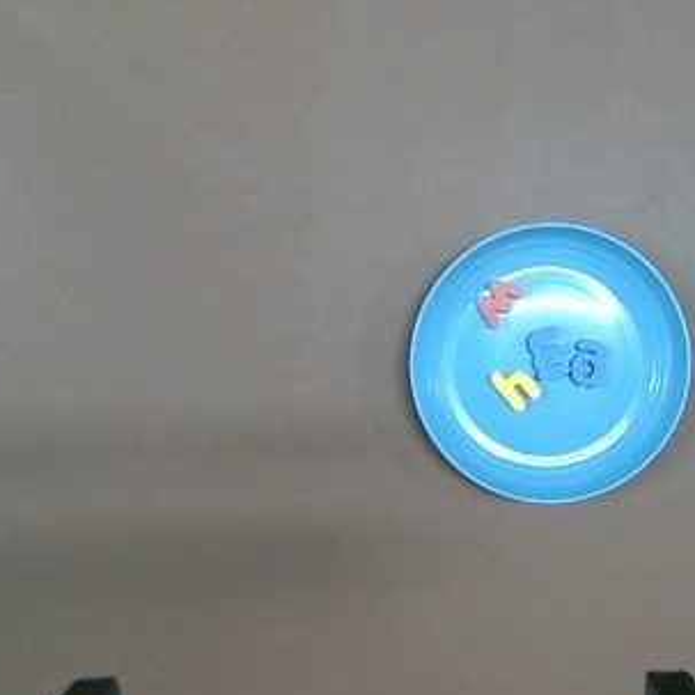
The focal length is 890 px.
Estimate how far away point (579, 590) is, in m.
0.657
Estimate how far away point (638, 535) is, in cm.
65.5
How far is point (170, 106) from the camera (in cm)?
63.3
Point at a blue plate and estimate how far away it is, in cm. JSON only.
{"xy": [549, 347], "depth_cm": 64.2}
